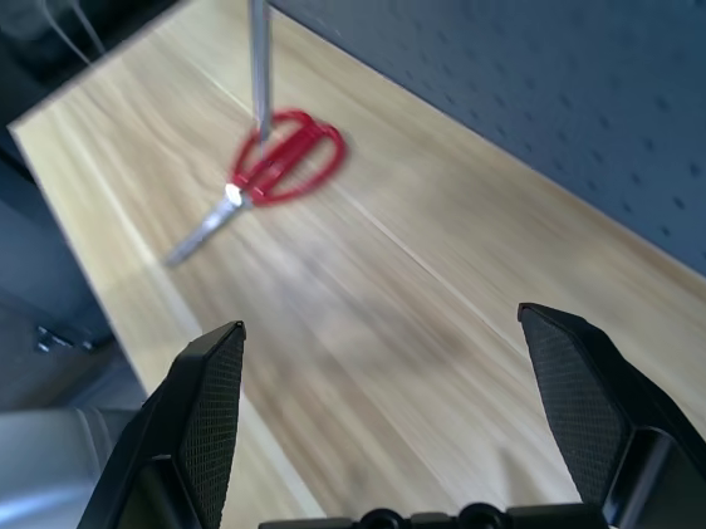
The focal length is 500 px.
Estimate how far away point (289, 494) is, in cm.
27.0
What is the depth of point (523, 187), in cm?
32.5
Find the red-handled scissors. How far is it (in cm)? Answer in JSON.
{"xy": [253, 187], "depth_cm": 37.3}
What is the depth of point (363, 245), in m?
0.336
